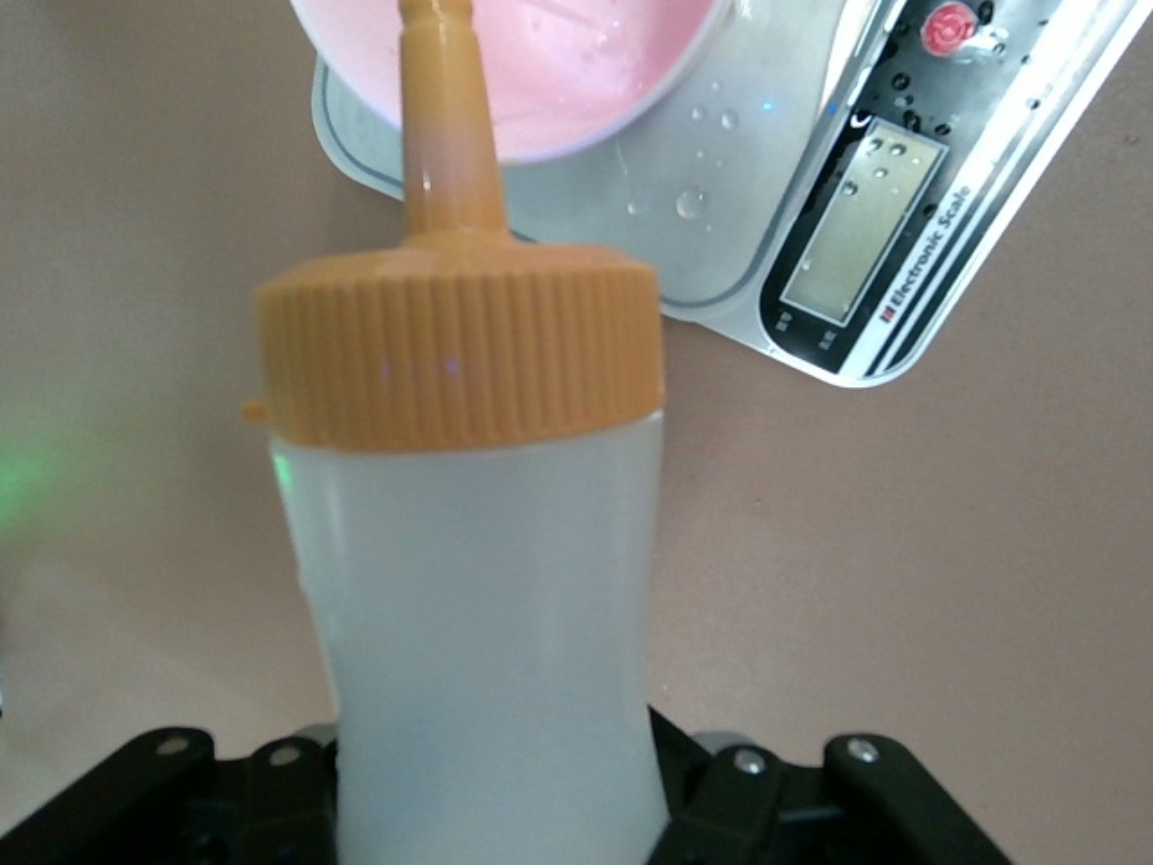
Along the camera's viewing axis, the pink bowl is one hundred eighty-six millimetres out.
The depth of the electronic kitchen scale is one hundred ninety-four millimetres.
